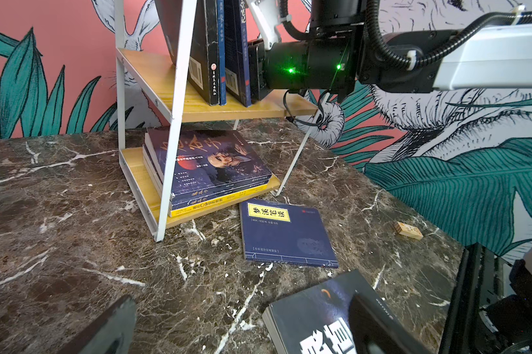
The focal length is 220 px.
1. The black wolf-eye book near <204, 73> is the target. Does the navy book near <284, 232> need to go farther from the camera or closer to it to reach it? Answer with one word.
closer
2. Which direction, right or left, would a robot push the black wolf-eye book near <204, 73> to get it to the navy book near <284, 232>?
right
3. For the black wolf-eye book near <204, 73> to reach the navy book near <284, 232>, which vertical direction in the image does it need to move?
down
